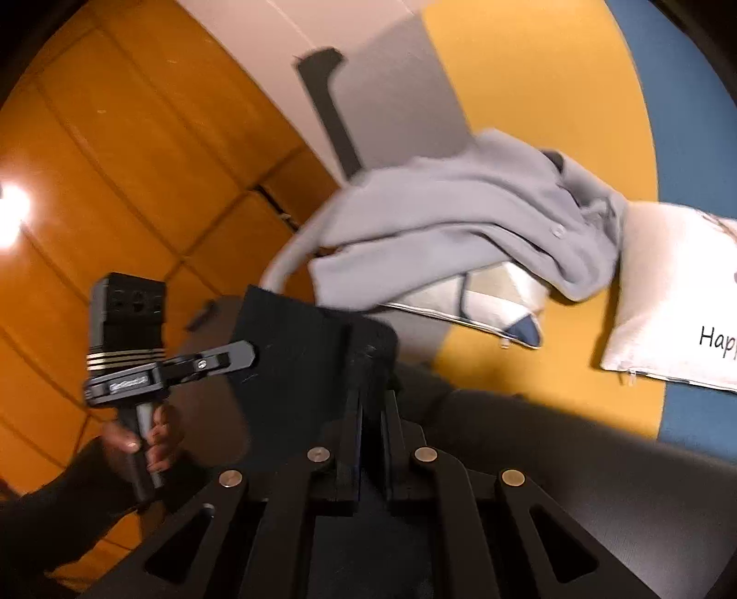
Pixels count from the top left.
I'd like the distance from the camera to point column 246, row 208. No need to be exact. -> Around 1029 mm.
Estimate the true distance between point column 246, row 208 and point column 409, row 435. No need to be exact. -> Around 1185 mm.
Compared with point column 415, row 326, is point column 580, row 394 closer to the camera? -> Yes.
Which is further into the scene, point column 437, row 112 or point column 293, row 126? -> Point column 293, row 126.
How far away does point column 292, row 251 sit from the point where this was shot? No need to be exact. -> Around 688 mm.
